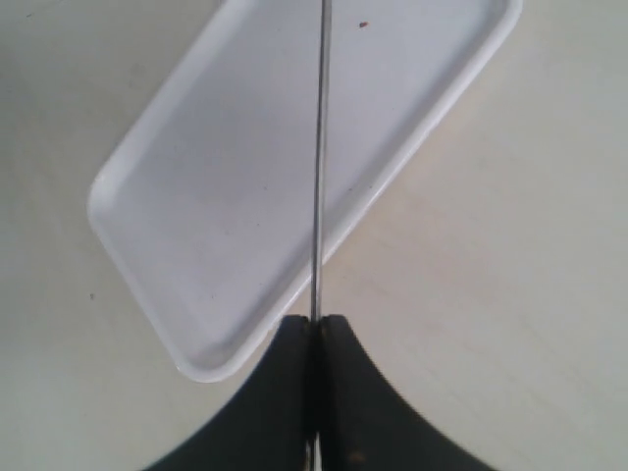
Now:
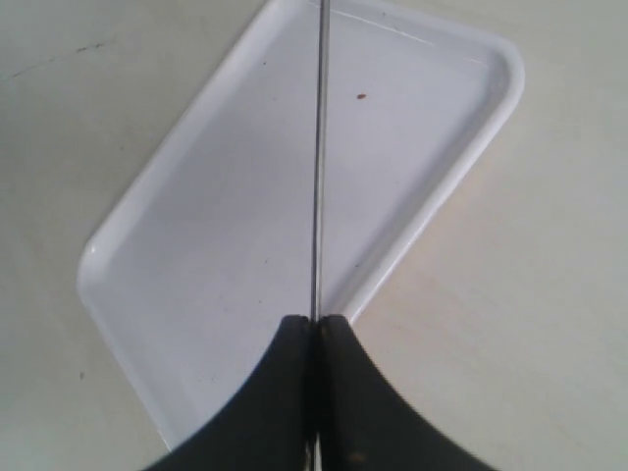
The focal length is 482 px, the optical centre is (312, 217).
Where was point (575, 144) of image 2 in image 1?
[568, 64]
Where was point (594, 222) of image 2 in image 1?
[580, 138]
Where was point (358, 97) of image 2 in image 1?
[360, 25]
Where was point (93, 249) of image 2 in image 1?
[102, 179]
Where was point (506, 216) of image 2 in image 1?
[496, 136]
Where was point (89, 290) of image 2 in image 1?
[99, 218]
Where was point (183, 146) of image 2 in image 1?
[189, 79]
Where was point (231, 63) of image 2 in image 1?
out of view
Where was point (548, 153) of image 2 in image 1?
[541, 74]
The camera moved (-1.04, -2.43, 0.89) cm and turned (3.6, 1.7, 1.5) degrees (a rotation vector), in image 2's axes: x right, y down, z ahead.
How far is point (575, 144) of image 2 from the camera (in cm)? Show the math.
In image 1: (568, 64)
Lens distortion: small
With the camera's turn undone = (568, 64) rotated by (-3.6, -1.7, -1.5) degrees = (542, 93)
Parallax in y = 93 - 144 = -51 px
Pixels from centre = 93 - 217 = -124 px
Depth = (focal length · move down - pixels from centre · move ahead) / parallax = (482 · (-2.43) - (-124) · 0.89) / (-51) = (-1171.26 - (-110.36)) / (-51) = -1060.9 / (-51) = 20.8 cm
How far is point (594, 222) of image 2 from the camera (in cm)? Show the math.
In image 1: (580, 138)
Lens distortion: small
With the camera's turn undone = (580, 138) rotated by (-3.6, -1.7, -1.5) degrees = (558, 163)
Parallax in y = 163 - 222 = -59 px
Pixels from centre = 163 - 217 = -54 px
Depth = (focal length · move down - pixels from centre · move ahead) / parallax = (482 · (-2.43) - (-54) · 0.89) / (-59) = (-1171.26 - (-48.06)) / (-59) = -1123.2 / (-59) = 19.0 cm
